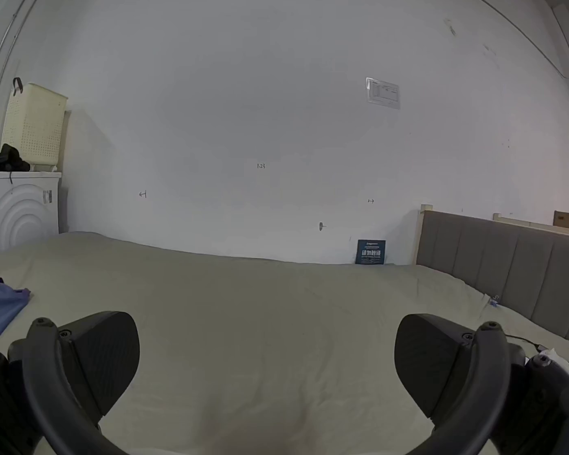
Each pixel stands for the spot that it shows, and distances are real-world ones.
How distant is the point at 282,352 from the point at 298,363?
49 mm

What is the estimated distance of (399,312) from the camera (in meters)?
0.65

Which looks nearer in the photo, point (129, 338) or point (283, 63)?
point (129, 338)

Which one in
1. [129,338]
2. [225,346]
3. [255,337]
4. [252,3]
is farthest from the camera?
[252,3]

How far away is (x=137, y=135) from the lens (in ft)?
3.41

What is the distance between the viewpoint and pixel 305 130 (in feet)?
3.65

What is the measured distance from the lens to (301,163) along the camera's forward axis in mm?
1138

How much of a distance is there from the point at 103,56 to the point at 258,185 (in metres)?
1.40

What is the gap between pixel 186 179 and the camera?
110.5cm

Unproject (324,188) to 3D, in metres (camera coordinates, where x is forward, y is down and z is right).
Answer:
(1.169, -0.196, 0.207)

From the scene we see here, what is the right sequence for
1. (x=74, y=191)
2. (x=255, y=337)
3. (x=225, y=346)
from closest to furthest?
(x=225, y=346), (x=255, y=337), (x=74, y=191)

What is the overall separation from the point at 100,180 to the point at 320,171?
4.177 ft

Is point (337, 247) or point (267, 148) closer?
point (267, 148)

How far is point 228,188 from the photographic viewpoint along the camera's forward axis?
1.13 m

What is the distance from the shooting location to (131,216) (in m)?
1.11

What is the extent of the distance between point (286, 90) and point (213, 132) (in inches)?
17.42

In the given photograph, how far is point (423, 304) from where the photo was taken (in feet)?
2.24

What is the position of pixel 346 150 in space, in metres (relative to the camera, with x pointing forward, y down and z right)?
(1.145, -0.398, 0.328)

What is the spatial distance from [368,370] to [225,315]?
38.1 cm

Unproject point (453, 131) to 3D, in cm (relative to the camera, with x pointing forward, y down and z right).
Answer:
(117.3, -58.7, 113.0)

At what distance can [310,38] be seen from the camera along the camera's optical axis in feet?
3.34

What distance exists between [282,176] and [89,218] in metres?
1.21

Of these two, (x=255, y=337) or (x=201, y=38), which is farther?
(x=201, y=38)
